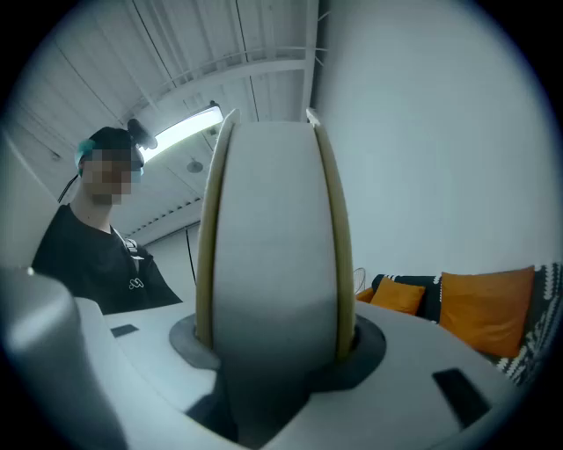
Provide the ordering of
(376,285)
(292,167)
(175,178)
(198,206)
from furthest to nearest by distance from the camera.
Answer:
(198,206) → (175,178) → (376,285) → (292,167)

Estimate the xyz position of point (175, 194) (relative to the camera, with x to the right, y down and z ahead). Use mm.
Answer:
(-1973, -572, 2079)

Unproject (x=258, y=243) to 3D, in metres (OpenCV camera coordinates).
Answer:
(-0.011, 0.009, 0.063)

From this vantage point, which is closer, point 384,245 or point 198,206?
point 384,245

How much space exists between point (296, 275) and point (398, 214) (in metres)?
1.291

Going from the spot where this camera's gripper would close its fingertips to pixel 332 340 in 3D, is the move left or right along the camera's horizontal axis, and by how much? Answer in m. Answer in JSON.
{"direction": "right", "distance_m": 0.033}

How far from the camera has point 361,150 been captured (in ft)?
3.320

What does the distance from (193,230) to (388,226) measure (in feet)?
10.671

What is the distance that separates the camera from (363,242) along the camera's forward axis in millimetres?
1477

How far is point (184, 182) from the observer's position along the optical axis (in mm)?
1925

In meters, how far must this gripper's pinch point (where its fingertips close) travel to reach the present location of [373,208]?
1.431

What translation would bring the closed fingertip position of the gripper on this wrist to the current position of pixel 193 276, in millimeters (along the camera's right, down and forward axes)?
(-1811, 1009, 2257)

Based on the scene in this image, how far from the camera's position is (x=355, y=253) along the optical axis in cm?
167.7

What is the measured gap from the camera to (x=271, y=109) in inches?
53.62

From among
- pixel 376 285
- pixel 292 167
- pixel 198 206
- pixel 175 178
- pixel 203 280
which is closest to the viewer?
pixel 203 280

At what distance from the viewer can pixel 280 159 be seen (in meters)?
0.079

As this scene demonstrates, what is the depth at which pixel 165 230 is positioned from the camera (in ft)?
8.020

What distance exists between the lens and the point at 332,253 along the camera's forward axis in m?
0.065

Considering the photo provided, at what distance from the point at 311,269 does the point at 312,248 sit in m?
0.010

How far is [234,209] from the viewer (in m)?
0.067

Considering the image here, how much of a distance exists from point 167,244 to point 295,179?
363.1 centimetres

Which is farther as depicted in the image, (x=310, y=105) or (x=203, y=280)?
(x=310, y=105)

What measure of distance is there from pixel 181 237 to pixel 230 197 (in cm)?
330.2

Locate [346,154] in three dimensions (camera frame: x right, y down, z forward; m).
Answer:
(0.692, -0.755, 1.236)

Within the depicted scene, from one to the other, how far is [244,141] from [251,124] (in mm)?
21

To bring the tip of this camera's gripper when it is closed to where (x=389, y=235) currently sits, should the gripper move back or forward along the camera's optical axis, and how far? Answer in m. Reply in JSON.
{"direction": "forward", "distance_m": 0.955}
